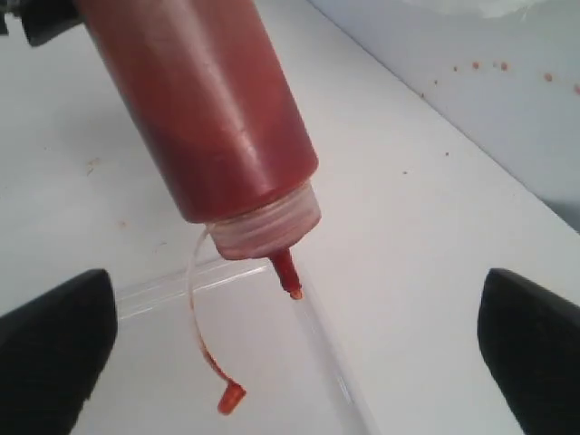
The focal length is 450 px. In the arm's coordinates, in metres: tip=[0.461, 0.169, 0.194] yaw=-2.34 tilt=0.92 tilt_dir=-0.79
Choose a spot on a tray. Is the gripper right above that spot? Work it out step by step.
Tray: pixel (273, 372)
Where the gripper would land: (272, 417)
Offset right in the image ≈ 0.000 m
Offset up in the image ≈ 0.028 m
Image right, in the arm's axes = (cos(yaw), sin(yaw)) = (cos(-2.34), sin(-2.34)) = (-0.696, -0.718)
Image up, in the arm's axes = (-sin(yaw), cos(yaw)) = (0.718, -0.696)
Move = offset right · image right + offset up · image up = 0.000 · (-0.696, -0.718) + 0.028 · (0.718, -0.696) = (0.020, -0.019) m
Goal = tip + move = (0.461, 0.169) + (0.020, -0.019) = (0.481, 0.150) m
Length of the move = √(0.020² + (-0.019)²) = 0.028 m
Lined up (within 0.02 m)? 0.028 ≥ 0.02, so no
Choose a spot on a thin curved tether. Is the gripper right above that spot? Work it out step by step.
Thin curved tether: pixel (192, 309)
Where the gripper would land: (272, 417)
Offset right in the image ≈ -0.061 m
Offset up in the image ≈ 0.070 m
Image right, in the arm's axes = (cos(yaw), sin(yaw)) = (cos(-2.34), sin(-2.34)) = (-0.696, -0.718)
Image up, in the arm's axes = (-sin(yaw), cos(yaw)) = (0.718, -0.696)
Move = offset right · image right + offset up · image up = -0.061 · (-0.696, -0.718) + 0.070 · (0.718, -0.696) = (0.093, -0.005) m
Goal = tip + move = (0.461, 0.169) + (0.093, -0.005) = (0.554, 0.164) m
Length of the move = √(0.093² + (-0.005)²) = 0.093 m
Lined up (within 0.02 m)? 0.093 ≥ 0.02, so no
